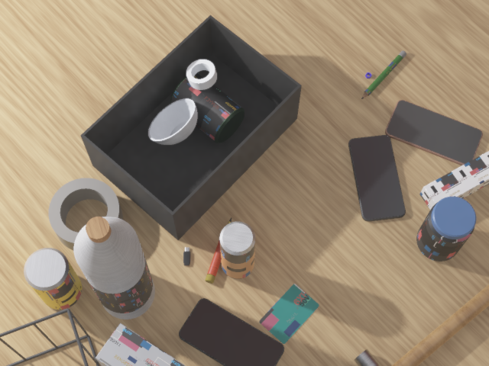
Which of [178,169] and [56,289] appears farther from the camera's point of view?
[178,169]

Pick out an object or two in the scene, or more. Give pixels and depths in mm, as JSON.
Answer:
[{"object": "phone", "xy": [376, 178], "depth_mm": 1438}]

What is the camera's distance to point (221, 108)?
141.1cm

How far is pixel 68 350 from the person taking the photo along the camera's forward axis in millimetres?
1335

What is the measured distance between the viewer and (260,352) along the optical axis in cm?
132.6

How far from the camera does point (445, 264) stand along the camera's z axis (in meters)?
1.390

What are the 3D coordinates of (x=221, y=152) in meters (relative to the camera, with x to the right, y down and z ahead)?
(-0.040, -0.053, 1.462)

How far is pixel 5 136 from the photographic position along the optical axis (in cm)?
147.5

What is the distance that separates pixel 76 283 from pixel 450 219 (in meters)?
0.579

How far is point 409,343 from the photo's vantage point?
1.341 meters

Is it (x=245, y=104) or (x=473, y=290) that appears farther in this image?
(x=245, y=104)

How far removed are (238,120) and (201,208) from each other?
16.7 centimetres

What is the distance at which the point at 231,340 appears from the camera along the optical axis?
4.374 feet

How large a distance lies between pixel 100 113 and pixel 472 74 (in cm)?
66.1

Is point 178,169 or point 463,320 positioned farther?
point 178,169

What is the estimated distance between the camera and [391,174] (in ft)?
4.729

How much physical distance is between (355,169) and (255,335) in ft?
1.080

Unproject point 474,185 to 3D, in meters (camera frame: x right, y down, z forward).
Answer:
(0.378, 0.004, 1.405)
